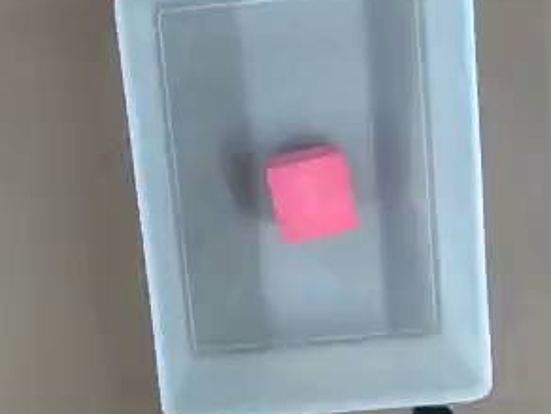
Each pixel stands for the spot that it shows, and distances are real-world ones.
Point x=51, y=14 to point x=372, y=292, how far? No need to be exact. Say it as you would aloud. fourteen inches
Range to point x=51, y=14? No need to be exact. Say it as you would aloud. twenty-three inches
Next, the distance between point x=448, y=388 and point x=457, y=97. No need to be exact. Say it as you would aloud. eight inches
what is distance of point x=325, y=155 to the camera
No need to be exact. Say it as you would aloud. twenty-two inches
